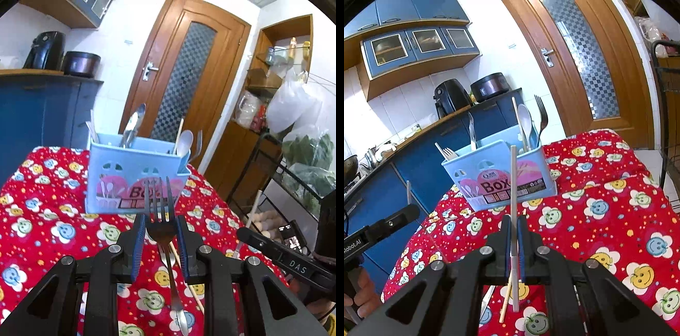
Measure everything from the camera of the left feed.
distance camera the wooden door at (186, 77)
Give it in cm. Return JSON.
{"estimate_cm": 126}
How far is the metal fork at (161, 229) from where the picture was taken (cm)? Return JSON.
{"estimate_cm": 11}
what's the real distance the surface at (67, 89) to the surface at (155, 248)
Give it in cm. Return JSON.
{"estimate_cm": 94}
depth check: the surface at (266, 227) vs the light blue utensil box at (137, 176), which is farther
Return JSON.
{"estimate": "surface at (266, 227)"}
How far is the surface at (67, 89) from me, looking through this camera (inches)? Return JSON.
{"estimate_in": 28}
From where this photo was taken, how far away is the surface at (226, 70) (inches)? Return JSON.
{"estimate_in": 49}
